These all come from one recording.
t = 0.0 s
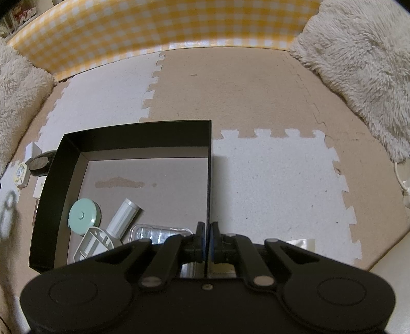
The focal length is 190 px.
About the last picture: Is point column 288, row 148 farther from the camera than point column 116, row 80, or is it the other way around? point column 116, row 80
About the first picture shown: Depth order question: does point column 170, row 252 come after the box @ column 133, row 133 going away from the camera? no
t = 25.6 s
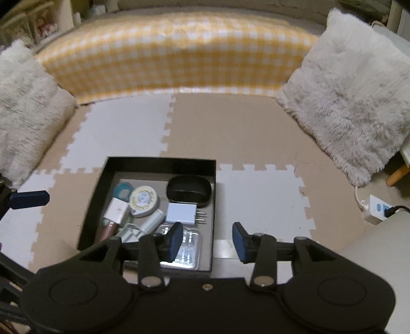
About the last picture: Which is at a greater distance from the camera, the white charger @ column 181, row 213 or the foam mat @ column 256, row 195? the foam mat
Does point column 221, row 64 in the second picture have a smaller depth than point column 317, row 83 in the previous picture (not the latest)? no
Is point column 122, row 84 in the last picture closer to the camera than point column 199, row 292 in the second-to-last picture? no
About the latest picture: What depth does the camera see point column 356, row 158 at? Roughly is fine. 338 millimetres
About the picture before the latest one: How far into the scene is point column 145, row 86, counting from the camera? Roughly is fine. 340 millimetres
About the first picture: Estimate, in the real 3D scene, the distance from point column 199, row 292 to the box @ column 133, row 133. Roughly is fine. 195 millimetres
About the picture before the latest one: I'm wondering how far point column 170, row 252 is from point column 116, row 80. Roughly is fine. 417 millimetres
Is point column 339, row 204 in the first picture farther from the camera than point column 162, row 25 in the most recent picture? no
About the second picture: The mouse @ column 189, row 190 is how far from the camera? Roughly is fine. 318 millimetres
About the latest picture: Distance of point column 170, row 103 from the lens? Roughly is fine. 529 millimetres
